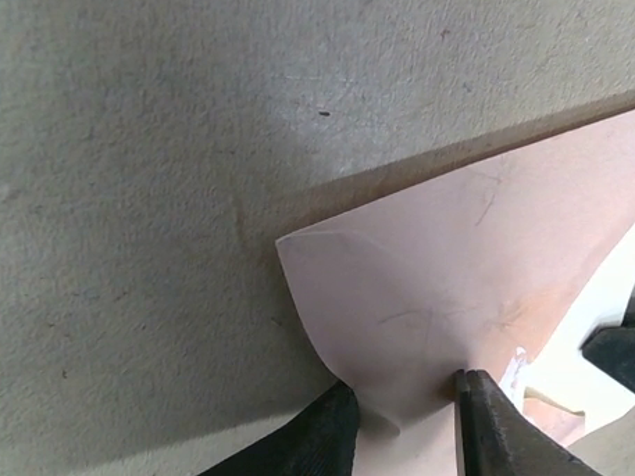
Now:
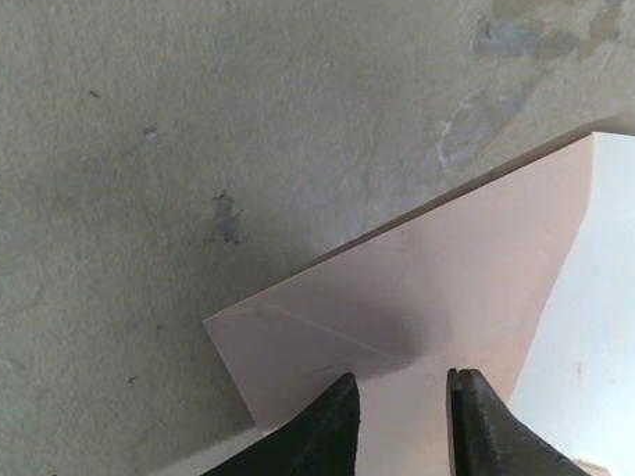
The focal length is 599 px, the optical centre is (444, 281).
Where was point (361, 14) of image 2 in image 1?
out of view
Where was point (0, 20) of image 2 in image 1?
out of view
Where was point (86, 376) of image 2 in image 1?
[420, 3]
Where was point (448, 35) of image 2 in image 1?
out of view
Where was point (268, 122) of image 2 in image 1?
out of view
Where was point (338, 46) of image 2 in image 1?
out of view
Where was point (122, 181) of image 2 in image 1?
out of view
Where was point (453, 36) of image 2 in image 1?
out of view
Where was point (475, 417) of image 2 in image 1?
on the gripper
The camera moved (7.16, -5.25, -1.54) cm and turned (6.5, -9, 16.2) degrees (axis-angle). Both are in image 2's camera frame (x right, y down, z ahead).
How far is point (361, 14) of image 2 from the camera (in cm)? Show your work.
Match in image 1: out of view, so can't triangulate
Depth ≈ 12.2 cm
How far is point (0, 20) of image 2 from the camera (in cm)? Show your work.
Match in image 1: out of view, so can't triangulate
Depth ≈ 9.1 cm
